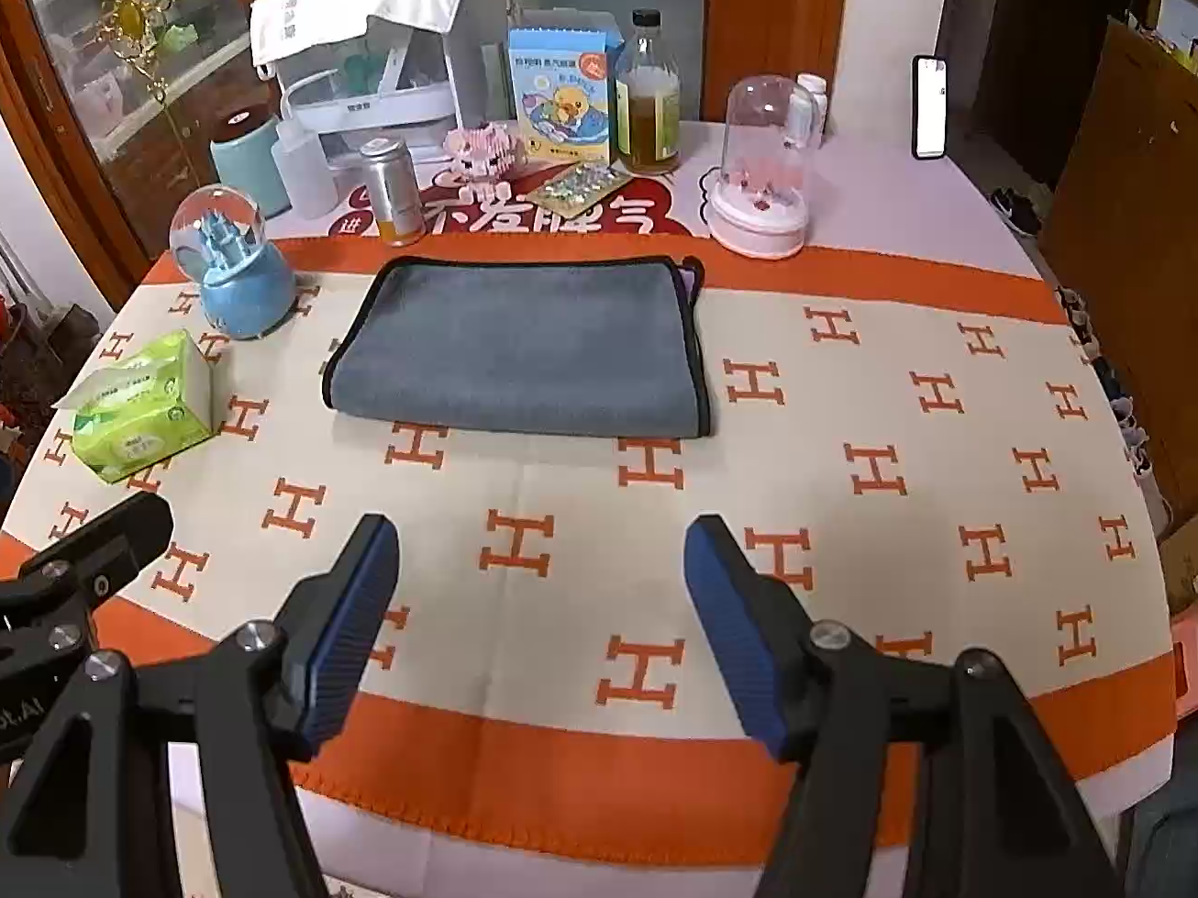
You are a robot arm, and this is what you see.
Would the snow globe sit on the left once the photo is rotated through 180 degrees?
no

If the camera were centred on the snow globe and should pan to centre the pink dome, which pan direction would be an error, right or left?
left

